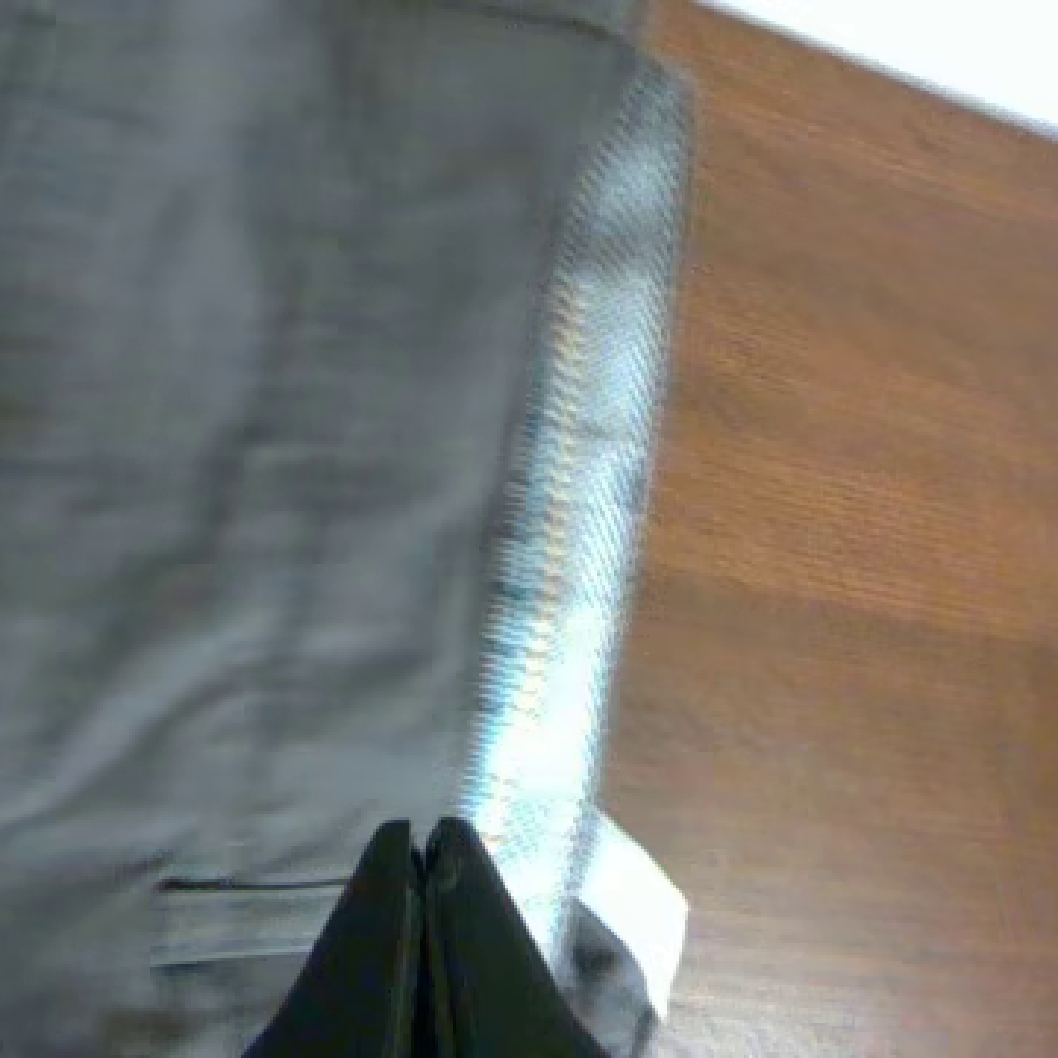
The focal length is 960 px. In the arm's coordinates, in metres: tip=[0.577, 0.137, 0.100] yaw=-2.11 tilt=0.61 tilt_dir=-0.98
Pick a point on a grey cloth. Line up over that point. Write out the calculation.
Grey cloth: at (16, 295)
Spot straight below the gripper: (283, 740)
Error right in the image ≈ -0.055 m
Error up in the image ≈ 0.087 m
Image right, in the arm's axes = (cos(yaw), sin(yaw)) = (cos(-2.11), sin(-2.11)) = (-0.513, -0.858)
Image up, in the arm's axes = (-sin(yaw), cos(yaw)) = (0.858, -0.513)
Move = error right × image right + error up × image up = -0.055 × (-0.513, -0.858) + 0.087 × (0.858, -0.513) = (0.103, 0.003) m
Goal = tip + move = (0.577, 0.137) + (0.103, 0.003) = (0.680, 0.140) m
Distance to move = √(0.103² + 0.003²) = 0.103 m
Already lined up (within 0.02 m)? 0.103 ≥ 0.02, so no
